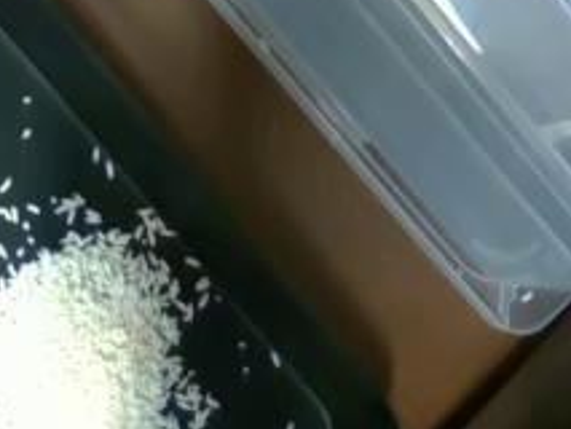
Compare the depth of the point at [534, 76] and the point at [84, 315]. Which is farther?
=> the point at [534, 76]
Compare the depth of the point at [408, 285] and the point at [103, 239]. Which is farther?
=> the point at [408, 285]
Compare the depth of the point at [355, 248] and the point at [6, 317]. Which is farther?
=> the point at [355, 248]
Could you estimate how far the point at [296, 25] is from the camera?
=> roughly 14.1 inches
